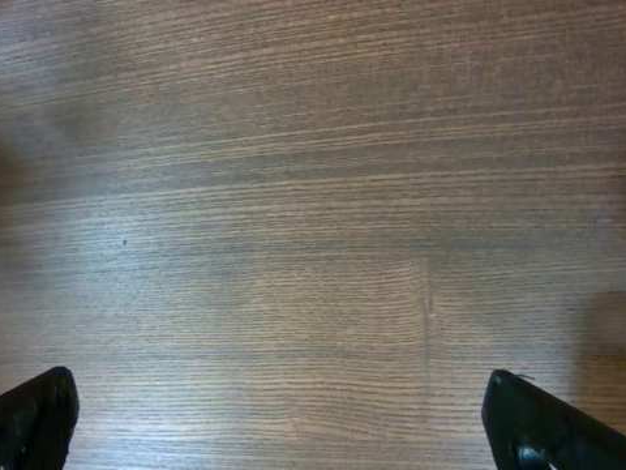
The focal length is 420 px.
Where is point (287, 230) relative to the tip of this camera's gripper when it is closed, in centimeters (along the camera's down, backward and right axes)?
(-3.7, -13.7, -0.7)

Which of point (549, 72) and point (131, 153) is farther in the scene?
point (131, 153)

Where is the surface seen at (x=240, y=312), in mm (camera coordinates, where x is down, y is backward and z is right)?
(44, -239, -42)

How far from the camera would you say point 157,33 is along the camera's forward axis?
0.224 metres

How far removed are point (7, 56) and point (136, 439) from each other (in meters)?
0.243

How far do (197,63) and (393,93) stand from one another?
10.6cm

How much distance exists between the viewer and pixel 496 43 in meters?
0.213

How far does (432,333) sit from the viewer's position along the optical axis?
0.759ft

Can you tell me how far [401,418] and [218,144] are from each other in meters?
0.182

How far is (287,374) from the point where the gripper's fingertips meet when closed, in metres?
0.153

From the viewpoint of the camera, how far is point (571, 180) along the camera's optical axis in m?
0.217

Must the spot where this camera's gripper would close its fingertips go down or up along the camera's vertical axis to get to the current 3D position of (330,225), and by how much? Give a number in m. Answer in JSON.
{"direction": "up", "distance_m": 0.040}

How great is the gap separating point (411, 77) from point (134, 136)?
153 mm

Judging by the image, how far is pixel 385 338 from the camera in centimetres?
23.4

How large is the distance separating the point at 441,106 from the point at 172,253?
0.541 feet

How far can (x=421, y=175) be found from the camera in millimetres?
222

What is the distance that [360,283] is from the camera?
0.231 metres

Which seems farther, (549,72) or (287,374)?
(287,374)

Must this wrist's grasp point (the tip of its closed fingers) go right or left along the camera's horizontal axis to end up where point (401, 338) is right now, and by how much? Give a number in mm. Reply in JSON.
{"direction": "right", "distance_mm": 55}

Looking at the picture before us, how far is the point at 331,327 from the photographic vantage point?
9.27 inches

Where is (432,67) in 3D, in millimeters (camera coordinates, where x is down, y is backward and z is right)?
(-84, -216, 59)

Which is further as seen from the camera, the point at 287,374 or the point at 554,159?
the point at 287,374

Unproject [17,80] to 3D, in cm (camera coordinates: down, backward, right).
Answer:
(-9.1, -23.4, -17.4)

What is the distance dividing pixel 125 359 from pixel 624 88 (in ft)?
0.987

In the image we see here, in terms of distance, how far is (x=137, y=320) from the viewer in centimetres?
24.5
